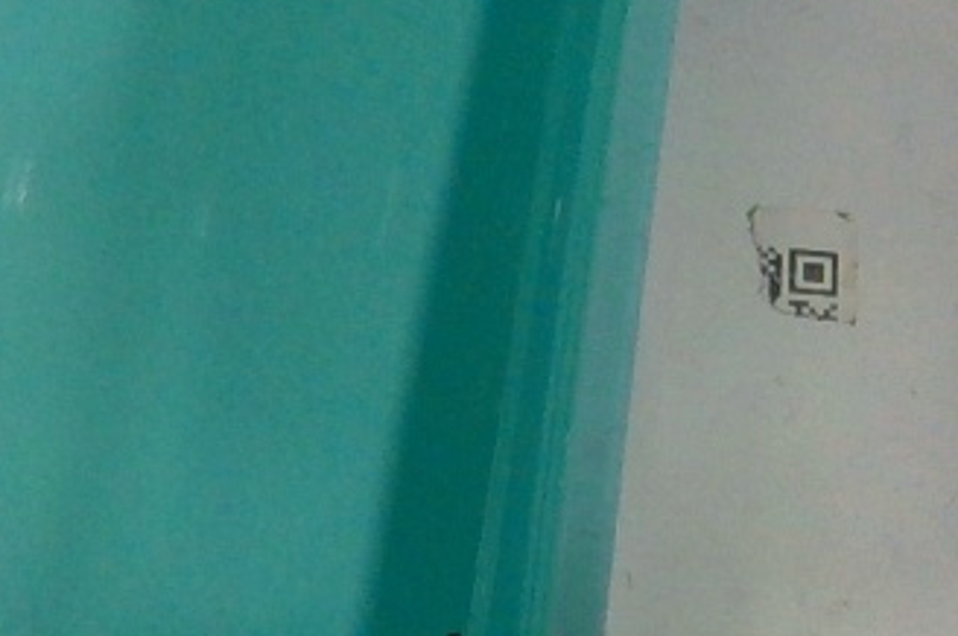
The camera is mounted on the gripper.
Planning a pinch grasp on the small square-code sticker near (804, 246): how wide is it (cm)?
1.6 cm
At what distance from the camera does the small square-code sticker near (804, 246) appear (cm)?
19.9 cm
